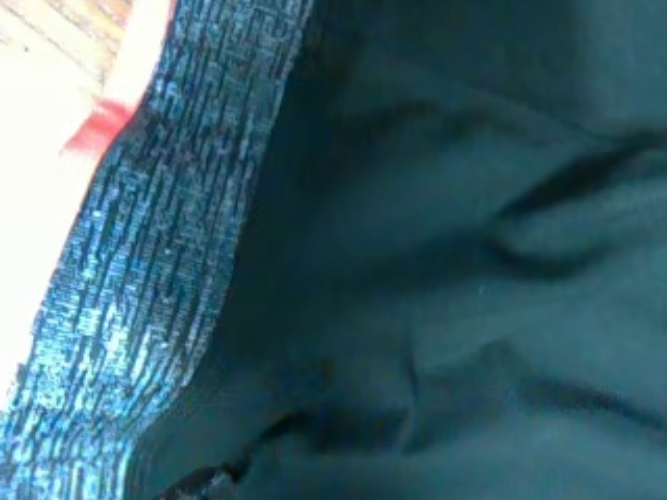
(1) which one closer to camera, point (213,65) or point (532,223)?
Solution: point (213,65)
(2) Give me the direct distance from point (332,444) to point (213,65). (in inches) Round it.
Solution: approximately 5 inches
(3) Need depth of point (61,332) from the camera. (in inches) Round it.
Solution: approximately 6 inches
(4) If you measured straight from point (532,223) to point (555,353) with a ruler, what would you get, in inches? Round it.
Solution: approximately 2 inches
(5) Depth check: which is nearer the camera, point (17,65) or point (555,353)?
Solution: point (17,65)
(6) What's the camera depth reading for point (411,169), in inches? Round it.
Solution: approximately 9 inches
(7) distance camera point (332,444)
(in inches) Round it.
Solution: approximately 9 inches
